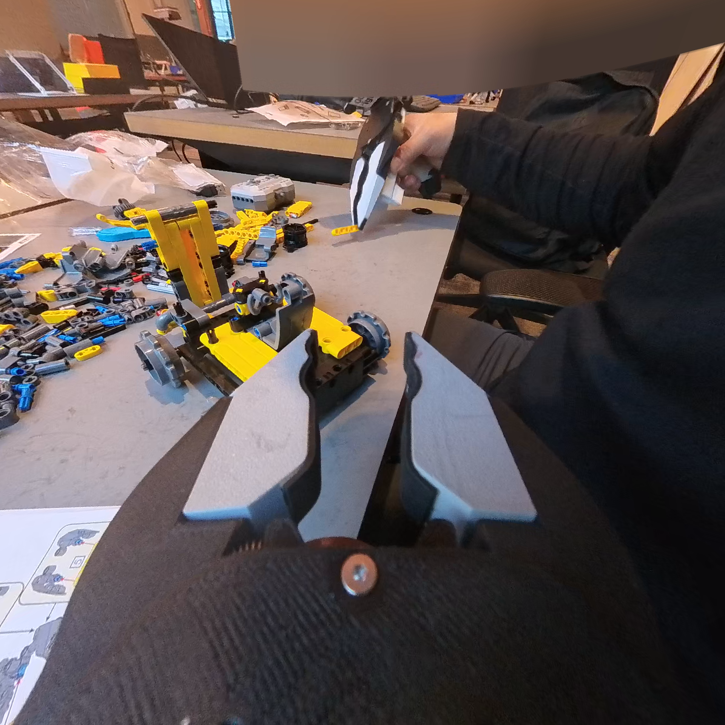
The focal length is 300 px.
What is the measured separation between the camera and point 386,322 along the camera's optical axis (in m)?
0.27

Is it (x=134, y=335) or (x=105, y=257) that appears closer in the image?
(x=134, y=335)

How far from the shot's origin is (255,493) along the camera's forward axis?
6.6 cm

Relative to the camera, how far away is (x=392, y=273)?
343 mm

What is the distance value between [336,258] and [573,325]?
25.8 cm

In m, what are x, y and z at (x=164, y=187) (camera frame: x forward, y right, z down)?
(0.547, -0.355, -0.315)

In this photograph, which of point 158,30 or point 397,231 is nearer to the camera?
point 397,231

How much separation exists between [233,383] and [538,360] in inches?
7.94

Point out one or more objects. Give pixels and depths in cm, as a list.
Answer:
- yellow truck (251,333): 18.9 cm

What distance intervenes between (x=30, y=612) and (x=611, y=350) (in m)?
0.28

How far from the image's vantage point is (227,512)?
6.3 cm

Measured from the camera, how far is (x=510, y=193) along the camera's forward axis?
0.40 meters

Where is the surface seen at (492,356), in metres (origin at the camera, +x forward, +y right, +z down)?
(0.365, 0.156, -0.007)

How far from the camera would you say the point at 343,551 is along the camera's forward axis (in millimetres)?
53

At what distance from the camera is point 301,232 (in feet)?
1.22

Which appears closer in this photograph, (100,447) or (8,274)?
(100,447)

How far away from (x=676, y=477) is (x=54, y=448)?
0.982 feet

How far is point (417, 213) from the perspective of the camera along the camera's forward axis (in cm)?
50.6
